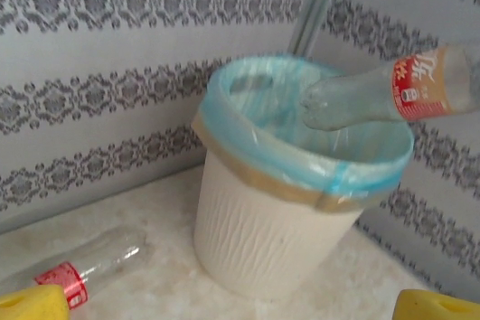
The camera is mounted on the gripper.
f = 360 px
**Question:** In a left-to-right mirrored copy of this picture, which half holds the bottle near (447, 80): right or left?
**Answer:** Left

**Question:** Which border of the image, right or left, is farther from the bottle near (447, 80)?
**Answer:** Left

